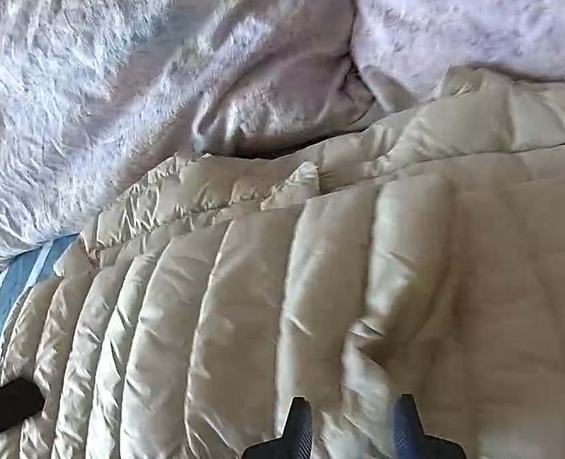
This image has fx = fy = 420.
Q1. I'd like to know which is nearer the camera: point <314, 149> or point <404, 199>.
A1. In the depth comparison of point <314, 149> and point <404, 199>, the closer one is point <404, 199>.

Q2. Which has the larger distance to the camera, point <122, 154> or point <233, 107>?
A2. Of point <122, 154> and point <233, 107>, the more distant from the viewpoint is point <122, 154>.

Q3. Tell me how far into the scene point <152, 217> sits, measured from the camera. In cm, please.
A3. The camera is separated from point <152, 217> by 34.8 cm.

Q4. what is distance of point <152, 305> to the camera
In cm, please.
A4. The camera's distance to point <152, 305> comes out to 22.4 cm.

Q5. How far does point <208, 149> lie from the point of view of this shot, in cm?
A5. The camera sees point <208, 149> at a depth of 38.9 cm.

